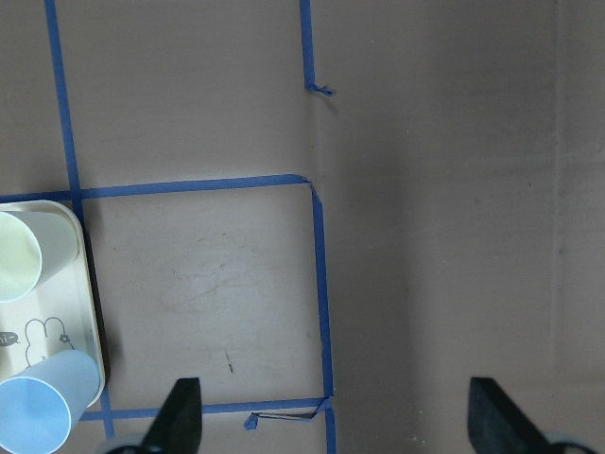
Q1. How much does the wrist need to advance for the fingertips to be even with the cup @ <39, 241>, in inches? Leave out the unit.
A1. 8.2

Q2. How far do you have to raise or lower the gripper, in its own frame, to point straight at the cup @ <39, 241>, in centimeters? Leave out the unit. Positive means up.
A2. 2.3

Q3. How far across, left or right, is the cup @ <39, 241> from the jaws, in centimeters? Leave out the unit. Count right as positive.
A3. -23.7

